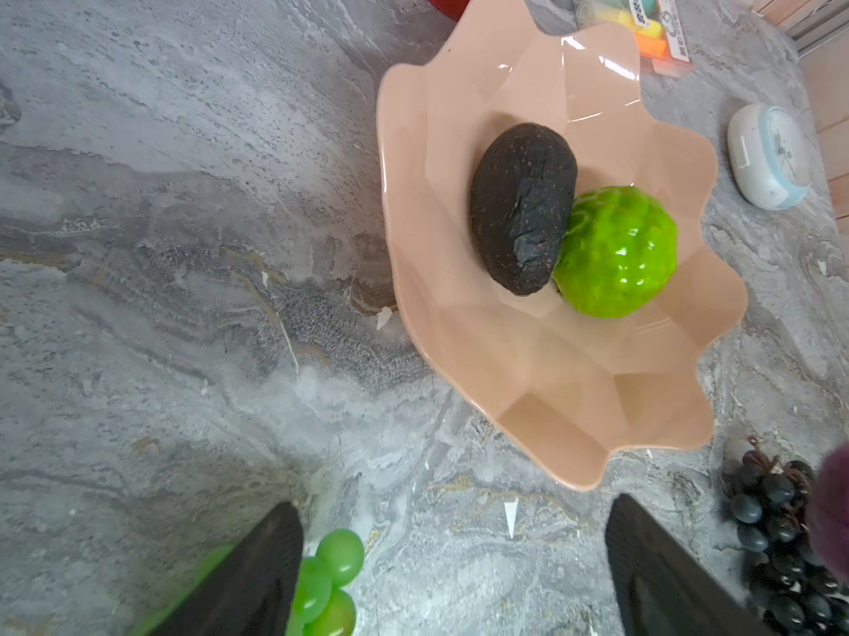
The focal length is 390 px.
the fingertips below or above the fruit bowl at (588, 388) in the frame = Below
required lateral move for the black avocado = Right
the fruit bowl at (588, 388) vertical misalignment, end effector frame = 6.5 cm down
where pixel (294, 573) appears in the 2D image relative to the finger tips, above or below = Below
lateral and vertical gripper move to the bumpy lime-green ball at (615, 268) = 9.3 cm to the right, 0.0 cm up
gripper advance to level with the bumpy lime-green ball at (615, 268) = 14.3 cm
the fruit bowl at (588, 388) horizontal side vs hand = Right
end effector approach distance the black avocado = 14.6 cm
